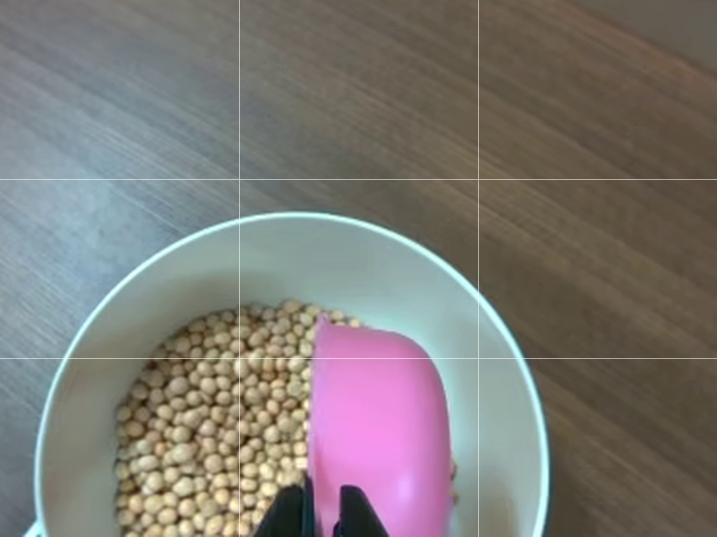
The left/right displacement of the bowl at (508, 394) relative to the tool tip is 6.4 cm to the right.
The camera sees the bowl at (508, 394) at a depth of 22.0 cm.
